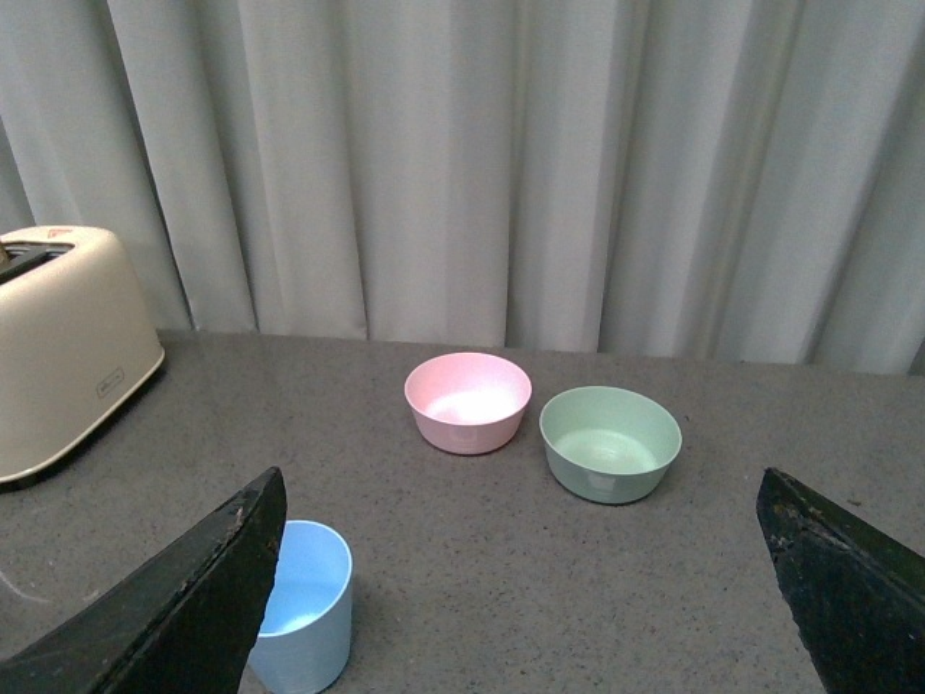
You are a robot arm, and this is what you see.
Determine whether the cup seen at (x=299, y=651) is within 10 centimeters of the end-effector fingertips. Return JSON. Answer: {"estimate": false}
